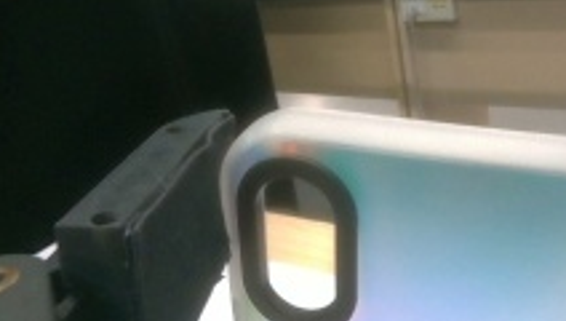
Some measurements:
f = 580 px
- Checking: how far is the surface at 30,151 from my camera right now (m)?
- around 1.42 meters
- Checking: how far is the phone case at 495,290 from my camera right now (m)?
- around 0.08 meters
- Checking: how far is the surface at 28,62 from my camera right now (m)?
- around 1.40 meters
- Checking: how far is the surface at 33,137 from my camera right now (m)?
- around 1.42 meters
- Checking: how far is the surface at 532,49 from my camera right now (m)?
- around 1.51 meters
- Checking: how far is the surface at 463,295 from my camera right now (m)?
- around 0.08 meters
